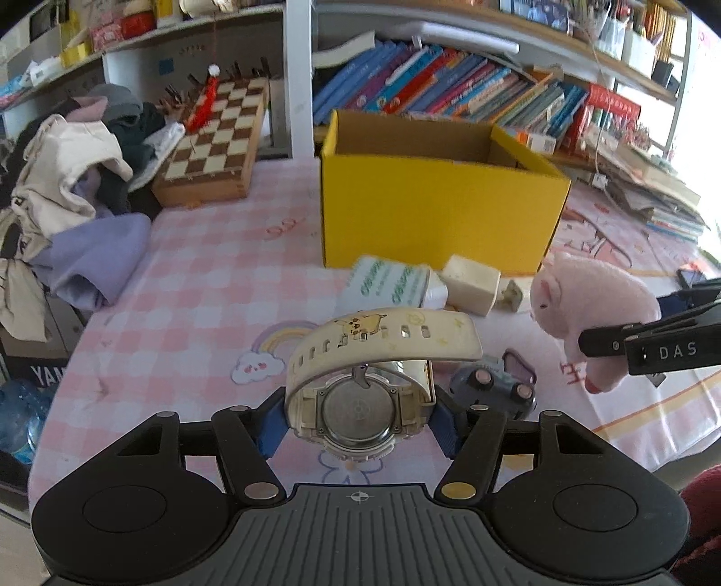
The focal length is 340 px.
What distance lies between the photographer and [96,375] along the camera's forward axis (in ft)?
0.738

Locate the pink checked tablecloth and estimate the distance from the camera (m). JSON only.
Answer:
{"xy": [203, 280], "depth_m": 0.317}

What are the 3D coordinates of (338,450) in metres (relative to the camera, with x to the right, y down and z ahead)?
(-0.010, 0.058, 0.132)

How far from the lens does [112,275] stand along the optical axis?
0.917 ft

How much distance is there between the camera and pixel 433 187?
0.272 metres

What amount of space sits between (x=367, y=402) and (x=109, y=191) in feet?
1.475

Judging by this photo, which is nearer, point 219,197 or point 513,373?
point 513,373

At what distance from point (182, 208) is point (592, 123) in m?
0.909

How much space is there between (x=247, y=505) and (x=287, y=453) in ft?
0.512

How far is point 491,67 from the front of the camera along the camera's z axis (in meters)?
0.520

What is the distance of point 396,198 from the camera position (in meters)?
0.280

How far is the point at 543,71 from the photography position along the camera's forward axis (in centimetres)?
53.5

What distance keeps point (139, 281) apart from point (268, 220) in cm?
17.5

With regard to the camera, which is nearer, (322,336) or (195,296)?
(322,336)

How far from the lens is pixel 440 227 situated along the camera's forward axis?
30.2 centimetres

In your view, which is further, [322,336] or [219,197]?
[219,197]

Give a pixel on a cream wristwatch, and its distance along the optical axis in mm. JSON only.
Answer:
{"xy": [361, 406], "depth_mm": 128}

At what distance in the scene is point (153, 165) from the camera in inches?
16.08

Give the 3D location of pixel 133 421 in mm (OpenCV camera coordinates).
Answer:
(-173, 83, 202)
